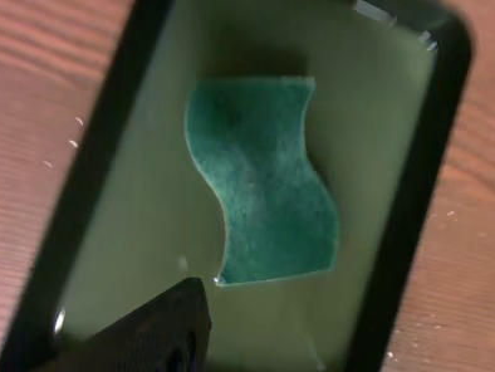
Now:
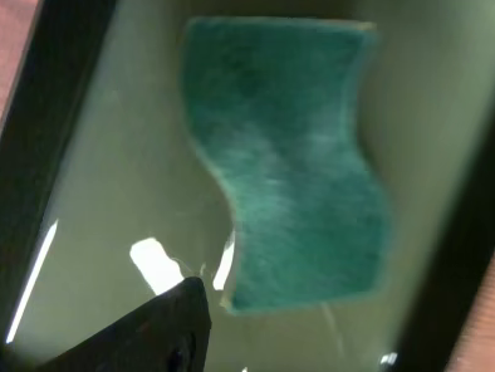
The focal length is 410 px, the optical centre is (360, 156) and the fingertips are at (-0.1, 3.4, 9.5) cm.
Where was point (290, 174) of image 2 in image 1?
[263, 180]
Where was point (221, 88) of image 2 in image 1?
[213, 122]
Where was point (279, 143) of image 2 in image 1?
[254, 158]
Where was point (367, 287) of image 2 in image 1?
[322, 266]
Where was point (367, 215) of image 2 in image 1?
[319, 211]
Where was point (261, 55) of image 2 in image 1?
[241, 100]
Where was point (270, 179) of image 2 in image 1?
[249, 183]
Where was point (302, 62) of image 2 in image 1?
[269, 103]
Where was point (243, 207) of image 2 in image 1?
[230, 207]
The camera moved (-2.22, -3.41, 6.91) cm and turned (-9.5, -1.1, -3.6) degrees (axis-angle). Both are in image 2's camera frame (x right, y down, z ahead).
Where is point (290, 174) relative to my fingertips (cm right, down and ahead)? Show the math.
Same point in image 1: (263, 180)
Lens distortion: small
With the camera's turn undone = (263, 180) rotated by (9.5, 1.1, 3.6) degrees = (272, 106)
Shift in y = 106 - 174 = -68 px
Pixels from centre = 106 - 156 = -50 px
Depth = (focal length · move down - pixels from centre · move ahead) / shift = (410 · (-3.41) - (-50) · 6.91) / (-68) = (-1398.1 - (-345.5)) / (-68) = -1052.6 / (-68) = 15.5 cm
Right of the camera = (x - centre x) · depth / focal length = (290 - 360) · 15.5 / 410 = -2.6 cm
Down from the camera = (y - centre y) · depth / focal length = (174 - 156) · 15.5 / 410 = 0.7 cm
From the fingertips = (right, down, depth) - fingertips = (-2.6, 0.7, 15.5) - (-0.1, 3.4, 9.5) = (-2.5, -2.7, 6.0) cm
Between the fingers? no
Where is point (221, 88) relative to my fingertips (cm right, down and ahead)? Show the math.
Same point in image 1: (213, 122)
Lens distortion: small
With the camera's turn undone = (213, 122) rotated by (9.5, 1.1, 3.6) degrees = (222, 43)
Shift in y = 43 - 88 = -45 px
Pixels from centre = 43 - 156 = -113 px
Depth = (focal length · move down - pixels from centre · move ahead) / shift = (410 · (-3.41) - (-113) · 6.91) / (-45) = (-1398.1 - (-780.83)) / (-45) = -617.27 / (-45) = 13.7 cm
Right of the camera = (x - centre x) · depth / focal length = (221 - 360) · 13.7 / 410 = -4.6 cm
Down from the camera = (y - centre y) · depth / focal length = (88 - 156) · 13.7 / 410 = -2.3 cm
From the fingertips = (right, down, depth) - fingertips = (-4.6, -2.3, 13.7) - (-0.1, 3.4, 9.5) = (-4.5, -5.7, 4.2) cm
Between the fingers? no
